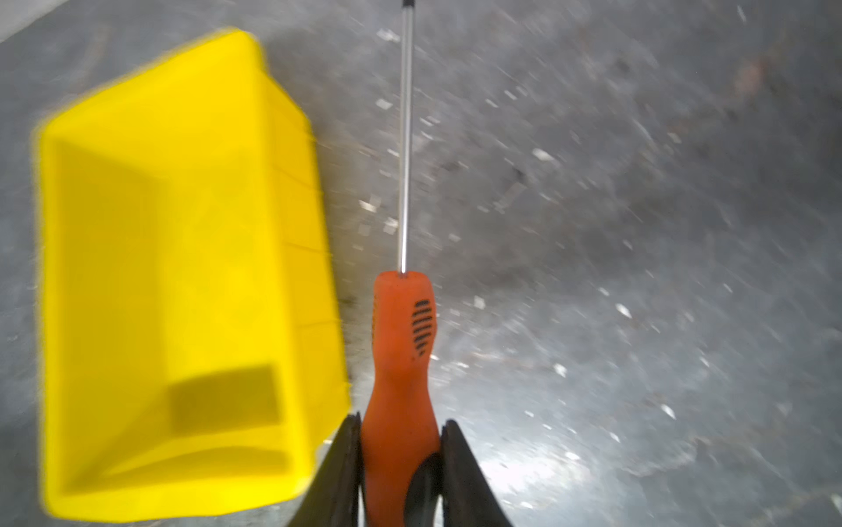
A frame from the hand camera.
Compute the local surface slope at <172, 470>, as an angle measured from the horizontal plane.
88°
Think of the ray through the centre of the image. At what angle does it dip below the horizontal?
78°
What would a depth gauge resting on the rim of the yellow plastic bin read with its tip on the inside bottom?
3 inches
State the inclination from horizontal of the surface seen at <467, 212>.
0°
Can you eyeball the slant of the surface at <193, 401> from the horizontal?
1°
